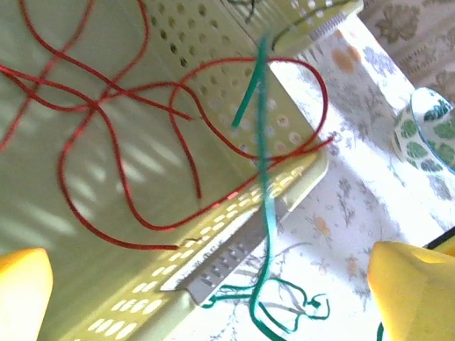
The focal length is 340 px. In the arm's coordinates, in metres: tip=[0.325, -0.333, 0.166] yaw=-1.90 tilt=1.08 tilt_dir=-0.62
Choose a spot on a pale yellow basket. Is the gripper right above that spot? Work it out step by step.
Pale yellow basket: at (183, 296)
Going straight down, the gripper lands at: (94, 308)
Error right in the image: about 0.022 m
Error up in the image: about -0.001 m
Image right, in the arm's axes = (cos(yaw), sin(yaw)) = (cos(-1.90), sin(-1.90)) = (-0.323, -0.946)
Image up, in the arm's axes = (-sin(yaw), cos(yaw)) = (0.946, -0.323)
Move = error right * image right + error up * image up = 0.022 * (-0.323, -0.946) + (-0.001) * (0.946, -0.323) = (-0.008, -0.020) m
Target = tip + move = (0.325, -0.333) + (-0.008, -0.020) = (0.317, -0.353) m
Distance to move = sqrt((-0.008)^2 + (-0.020)^2) = 0.022 m
Lined up (within 0.02 m)? 0.022 >= 0.02, so no
